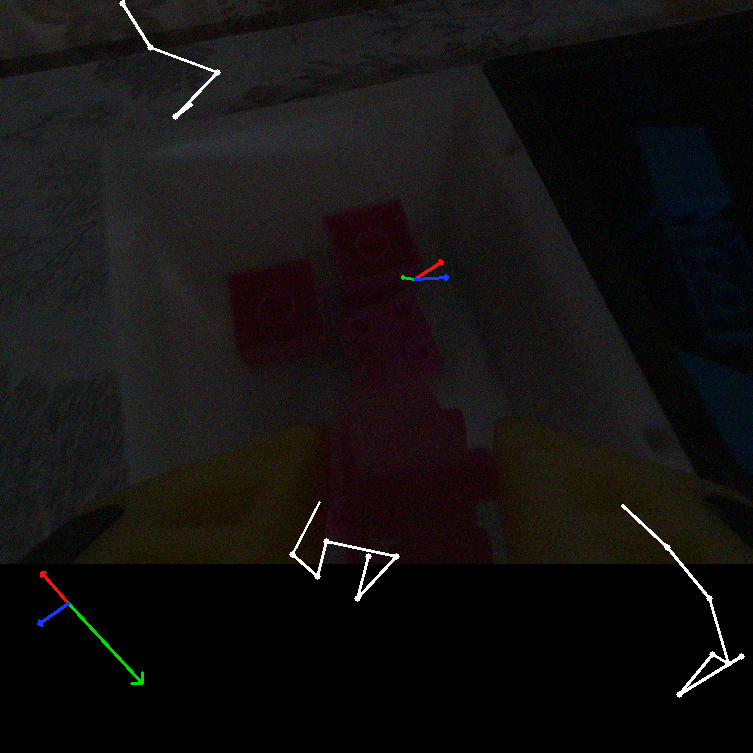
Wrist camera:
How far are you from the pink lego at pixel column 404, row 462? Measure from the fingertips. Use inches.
0.7
